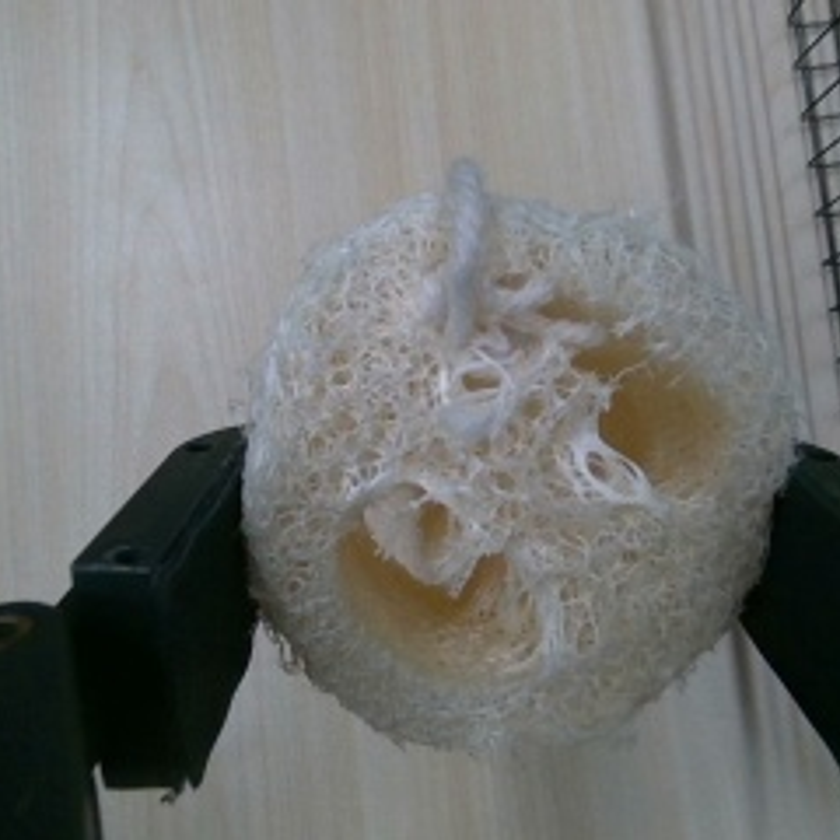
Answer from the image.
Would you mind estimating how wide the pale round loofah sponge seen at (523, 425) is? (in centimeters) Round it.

5

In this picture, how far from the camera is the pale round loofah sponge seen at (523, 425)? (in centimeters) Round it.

7

